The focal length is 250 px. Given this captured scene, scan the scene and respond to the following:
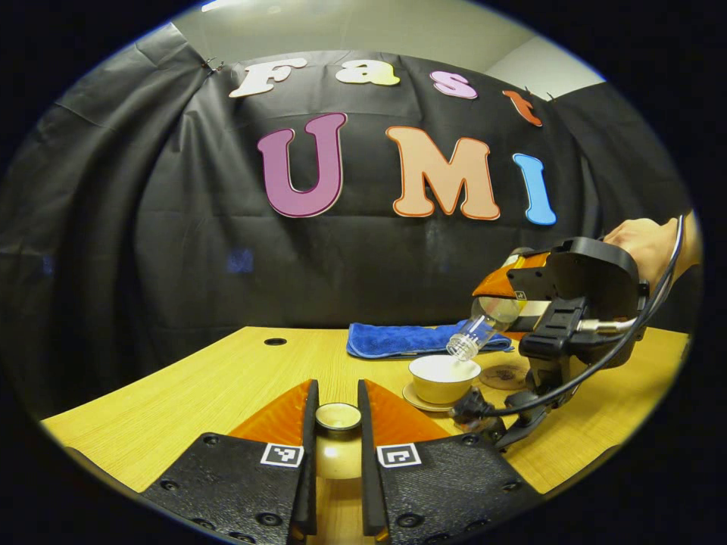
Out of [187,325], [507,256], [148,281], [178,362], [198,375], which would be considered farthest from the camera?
[507,256]

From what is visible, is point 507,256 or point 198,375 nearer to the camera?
point 198,375

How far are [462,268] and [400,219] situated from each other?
23.3 centimetres

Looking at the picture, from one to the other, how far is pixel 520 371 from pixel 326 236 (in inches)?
21.96

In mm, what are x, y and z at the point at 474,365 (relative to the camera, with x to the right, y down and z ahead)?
(136, 125, 250)

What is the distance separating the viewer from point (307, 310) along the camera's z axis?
639 millimetres

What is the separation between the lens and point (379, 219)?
24.55 inches

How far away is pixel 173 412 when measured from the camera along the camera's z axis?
0.162m

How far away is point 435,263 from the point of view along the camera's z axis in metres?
0.644

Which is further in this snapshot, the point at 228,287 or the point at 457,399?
the point at 228,287

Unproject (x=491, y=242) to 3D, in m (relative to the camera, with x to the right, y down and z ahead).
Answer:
(0.384, -0.101, 0.646)

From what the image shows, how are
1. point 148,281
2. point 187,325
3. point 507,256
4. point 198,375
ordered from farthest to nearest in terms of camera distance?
point 507,256, point 187,325, point 148,281, point 198,375

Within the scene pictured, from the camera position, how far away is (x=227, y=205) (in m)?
0.596

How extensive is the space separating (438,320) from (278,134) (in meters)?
0.778

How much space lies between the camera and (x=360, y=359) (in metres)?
0.428

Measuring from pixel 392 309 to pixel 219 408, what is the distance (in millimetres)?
515

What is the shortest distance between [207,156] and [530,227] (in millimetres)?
1052

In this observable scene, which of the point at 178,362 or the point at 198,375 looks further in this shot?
the point at 178,362

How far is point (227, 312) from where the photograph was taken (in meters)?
0.612

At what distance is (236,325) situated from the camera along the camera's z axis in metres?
0.622

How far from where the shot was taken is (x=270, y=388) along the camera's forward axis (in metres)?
0.282

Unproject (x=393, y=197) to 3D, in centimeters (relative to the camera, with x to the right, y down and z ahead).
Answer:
(8.3, -22.5, 61.7)

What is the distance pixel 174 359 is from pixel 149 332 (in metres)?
0.118
